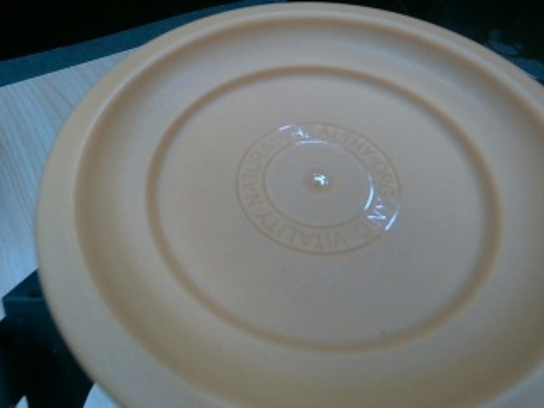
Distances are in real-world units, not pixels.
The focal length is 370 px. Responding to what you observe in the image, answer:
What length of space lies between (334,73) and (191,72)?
0.04 m

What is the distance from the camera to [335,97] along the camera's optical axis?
0.312 feet

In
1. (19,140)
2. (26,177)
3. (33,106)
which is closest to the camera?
(26,177)

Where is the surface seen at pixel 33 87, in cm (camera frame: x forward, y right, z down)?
(38.6, -25.7, -12.5)

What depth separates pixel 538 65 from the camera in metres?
1.72

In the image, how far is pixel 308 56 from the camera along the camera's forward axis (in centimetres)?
9.8

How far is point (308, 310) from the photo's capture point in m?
0.07

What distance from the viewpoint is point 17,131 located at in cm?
34.6

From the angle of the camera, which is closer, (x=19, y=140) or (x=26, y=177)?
(x=26, y=177)

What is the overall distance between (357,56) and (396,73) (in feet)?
0.04

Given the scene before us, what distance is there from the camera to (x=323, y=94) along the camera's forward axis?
95 mm

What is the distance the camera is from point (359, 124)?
3.61 inches

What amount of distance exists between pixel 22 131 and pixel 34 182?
0.237 ft

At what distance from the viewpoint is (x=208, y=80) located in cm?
9.2

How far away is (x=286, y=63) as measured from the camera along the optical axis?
0.10m

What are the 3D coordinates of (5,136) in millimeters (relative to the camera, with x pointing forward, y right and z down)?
(341, -253, -64)

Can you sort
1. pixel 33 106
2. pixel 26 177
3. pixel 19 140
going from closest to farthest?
1. pixel 26 177
2. pixel 19 140
3. pixel 33 106

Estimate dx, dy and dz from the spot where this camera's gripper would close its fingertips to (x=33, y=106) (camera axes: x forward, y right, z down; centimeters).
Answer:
(25.6, -25.0, -10.7)

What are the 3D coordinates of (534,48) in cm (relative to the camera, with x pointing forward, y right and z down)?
(171.6, 119.9, -71.1)

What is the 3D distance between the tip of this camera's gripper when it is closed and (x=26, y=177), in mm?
301

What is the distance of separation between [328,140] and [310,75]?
2.1cm

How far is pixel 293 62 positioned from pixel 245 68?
1.3 centimetres

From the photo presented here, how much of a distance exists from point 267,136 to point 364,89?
30 millimetres

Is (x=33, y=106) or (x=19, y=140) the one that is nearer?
(x=19, y=140)
